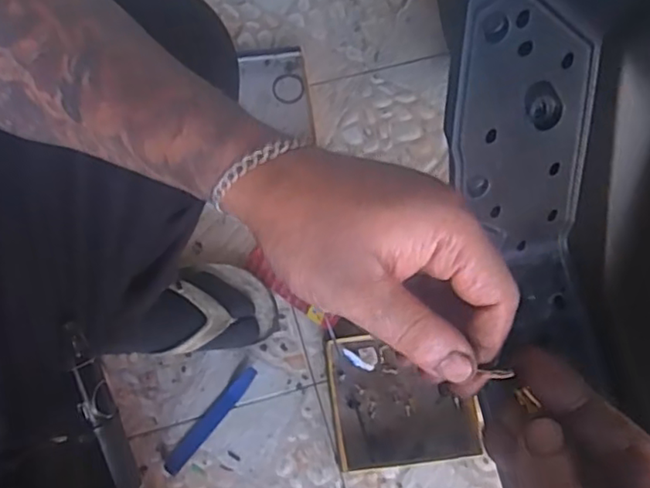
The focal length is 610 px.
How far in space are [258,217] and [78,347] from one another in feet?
0.631

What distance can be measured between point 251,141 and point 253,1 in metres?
0.728

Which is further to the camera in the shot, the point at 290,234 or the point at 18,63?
the point at 18,63

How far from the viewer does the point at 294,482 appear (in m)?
0.749

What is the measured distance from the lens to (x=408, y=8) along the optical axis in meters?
0.946

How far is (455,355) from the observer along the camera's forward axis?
0.250 meters

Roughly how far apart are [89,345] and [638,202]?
385 millimetres

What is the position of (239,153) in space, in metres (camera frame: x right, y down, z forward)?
(-0.035, -0.037, 0.253)

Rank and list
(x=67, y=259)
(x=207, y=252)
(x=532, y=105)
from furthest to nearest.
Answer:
(x=207, y=252)
(x=532, y=105)
(x=67, y=259)

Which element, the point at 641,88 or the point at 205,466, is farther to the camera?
the point at 205,466

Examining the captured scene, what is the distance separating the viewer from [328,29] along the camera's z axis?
2.977 ft

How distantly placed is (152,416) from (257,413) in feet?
0.437

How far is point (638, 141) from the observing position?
1.392 ft

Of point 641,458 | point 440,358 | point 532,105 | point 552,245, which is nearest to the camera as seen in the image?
point 641,458

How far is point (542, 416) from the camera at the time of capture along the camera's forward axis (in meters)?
0.239

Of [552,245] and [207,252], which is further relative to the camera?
[207,252]

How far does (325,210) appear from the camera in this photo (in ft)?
0.789

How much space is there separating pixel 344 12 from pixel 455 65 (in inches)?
22.46

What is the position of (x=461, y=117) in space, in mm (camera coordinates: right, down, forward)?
(92, -85, 427)

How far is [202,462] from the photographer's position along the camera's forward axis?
0.741 m

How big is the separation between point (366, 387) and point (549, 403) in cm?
56.6

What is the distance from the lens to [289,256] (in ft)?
0.801

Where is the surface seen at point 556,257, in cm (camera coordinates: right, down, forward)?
(19.7, 1.3, 53.6)
